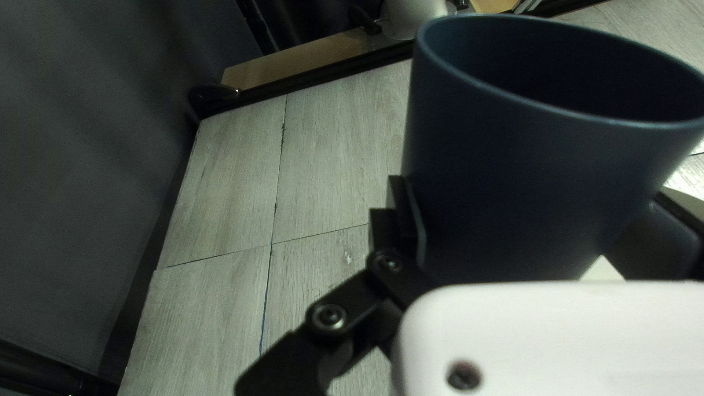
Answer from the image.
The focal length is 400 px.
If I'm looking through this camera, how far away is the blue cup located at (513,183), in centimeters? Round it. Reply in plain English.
The distance between the lens and the blue cup located at (513,183) is 10 centimeters.
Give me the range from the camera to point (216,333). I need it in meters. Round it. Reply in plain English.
From the lens, point (216,333) is about 0.41 meters away.
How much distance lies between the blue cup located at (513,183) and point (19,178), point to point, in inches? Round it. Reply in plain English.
Between the blue cup located at (513,183) and point (19,178), the distance is 20 inches.
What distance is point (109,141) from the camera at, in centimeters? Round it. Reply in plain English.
Along the camera's viewing axis, point (109,141) is 54 centimeters out.
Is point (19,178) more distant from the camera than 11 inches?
Yes.
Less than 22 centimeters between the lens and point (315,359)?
Yes.
